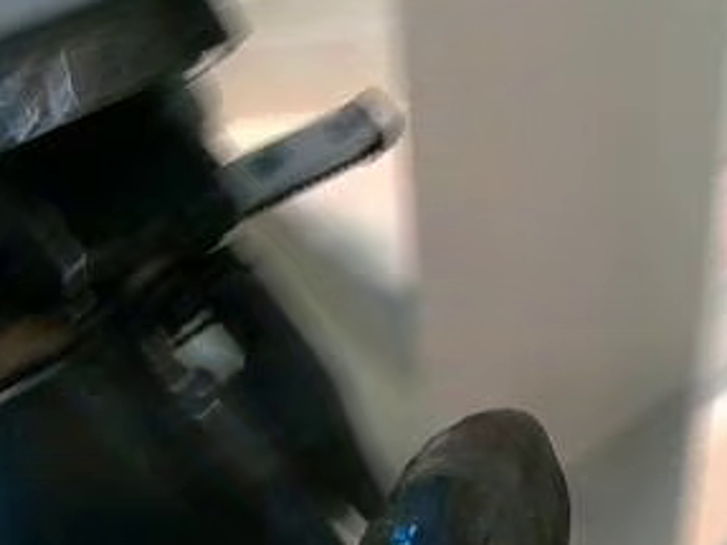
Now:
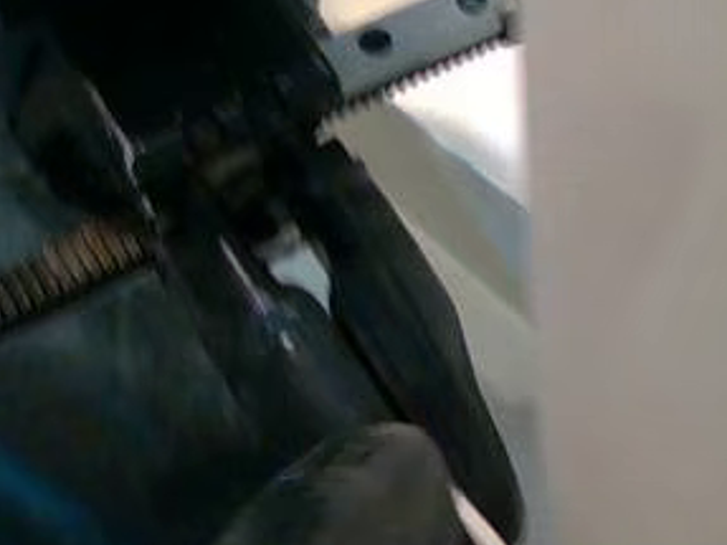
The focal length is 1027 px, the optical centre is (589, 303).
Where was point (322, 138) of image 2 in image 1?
[215, 249]
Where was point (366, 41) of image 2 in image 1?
[255, 169]
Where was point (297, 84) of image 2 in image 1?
[200, 211]
